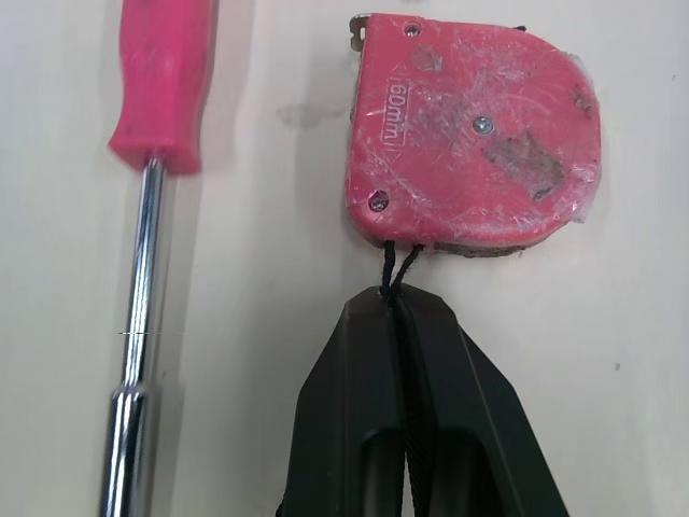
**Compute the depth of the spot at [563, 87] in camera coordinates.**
100 mm.

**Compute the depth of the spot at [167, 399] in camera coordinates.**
99 mm.

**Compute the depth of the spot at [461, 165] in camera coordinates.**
94 mm.

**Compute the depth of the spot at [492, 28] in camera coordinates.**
102 mm.

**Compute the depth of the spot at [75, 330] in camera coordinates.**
105 mm.

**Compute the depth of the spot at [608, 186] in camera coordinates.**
110 mm.

